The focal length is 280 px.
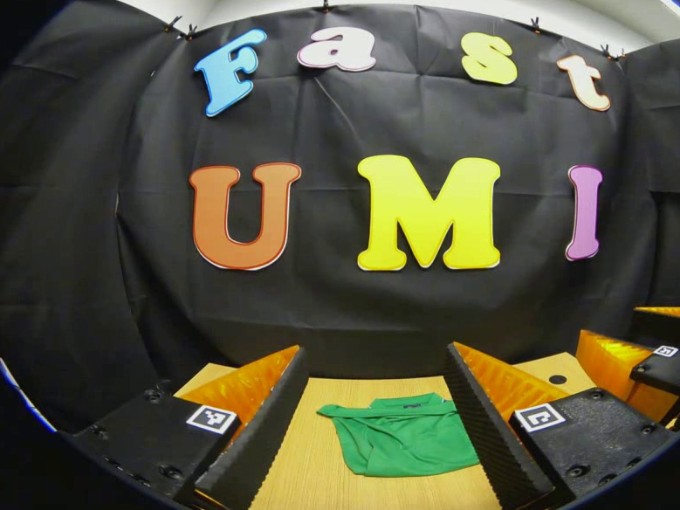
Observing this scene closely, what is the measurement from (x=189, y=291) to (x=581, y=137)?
1202 millimetres

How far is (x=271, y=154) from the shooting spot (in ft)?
2.01

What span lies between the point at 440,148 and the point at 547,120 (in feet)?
1.18

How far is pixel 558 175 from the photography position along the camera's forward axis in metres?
0.54

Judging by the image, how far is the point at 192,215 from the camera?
640mm

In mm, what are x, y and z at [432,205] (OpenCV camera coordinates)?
(207, -126, 594)

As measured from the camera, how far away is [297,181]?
613mm

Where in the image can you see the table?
(312, 485)

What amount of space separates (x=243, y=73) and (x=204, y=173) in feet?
1.13

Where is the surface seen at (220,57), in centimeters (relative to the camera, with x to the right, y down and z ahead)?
(-40.3, -66.4, 58.8)

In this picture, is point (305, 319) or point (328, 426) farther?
point (305, 319)

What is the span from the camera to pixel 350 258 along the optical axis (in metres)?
0.62

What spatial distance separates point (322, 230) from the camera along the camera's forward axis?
0.62 metres

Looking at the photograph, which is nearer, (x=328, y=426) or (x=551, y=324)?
(x=328, y=426)

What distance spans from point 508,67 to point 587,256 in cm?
67.9

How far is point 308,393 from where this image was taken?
0.59m

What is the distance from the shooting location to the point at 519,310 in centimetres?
60.0
